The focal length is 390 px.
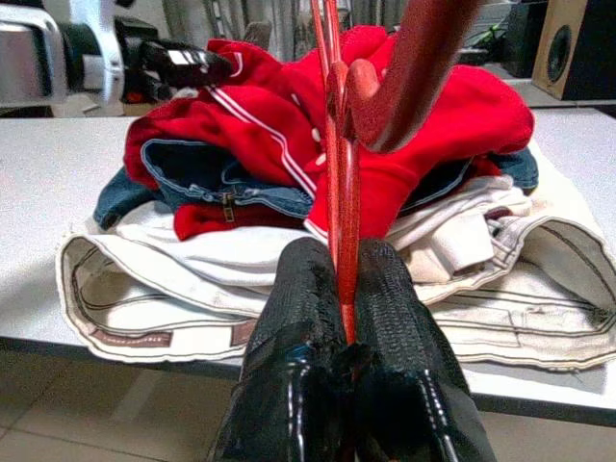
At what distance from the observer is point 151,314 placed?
0.981 ft

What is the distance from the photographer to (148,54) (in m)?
0.298

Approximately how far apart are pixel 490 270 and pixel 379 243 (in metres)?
0.221

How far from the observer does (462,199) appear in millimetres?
298

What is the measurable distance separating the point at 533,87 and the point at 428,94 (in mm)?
1080

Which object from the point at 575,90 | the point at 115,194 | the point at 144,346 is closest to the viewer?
the point at 144,346

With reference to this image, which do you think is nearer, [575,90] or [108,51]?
[108,51]

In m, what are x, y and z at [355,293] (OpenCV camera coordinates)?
(0.010, 0.013, 0.077)

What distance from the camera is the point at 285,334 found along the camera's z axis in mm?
61

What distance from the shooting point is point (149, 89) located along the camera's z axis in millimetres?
306

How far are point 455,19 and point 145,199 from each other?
1.349 ft

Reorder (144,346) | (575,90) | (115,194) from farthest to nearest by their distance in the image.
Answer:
(575,90)
(115,194)
(144,346)

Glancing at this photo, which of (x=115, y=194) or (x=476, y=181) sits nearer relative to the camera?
(x=476, y=181)

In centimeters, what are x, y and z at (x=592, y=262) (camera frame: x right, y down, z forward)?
(18.5, 2.3, 25.1)

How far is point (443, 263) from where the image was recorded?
289 mm

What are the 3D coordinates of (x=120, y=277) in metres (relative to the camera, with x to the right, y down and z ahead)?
(-0.157, 0.043, 0.330)

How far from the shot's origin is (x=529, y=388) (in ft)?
0.801

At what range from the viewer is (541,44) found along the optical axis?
0.926 meters

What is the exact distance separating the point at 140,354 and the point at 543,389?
0.263 metres

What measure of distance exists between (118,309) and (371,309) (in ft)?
0.959

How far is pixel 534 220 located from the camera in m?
0.255

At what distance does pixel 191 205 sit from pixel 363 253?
0.229m
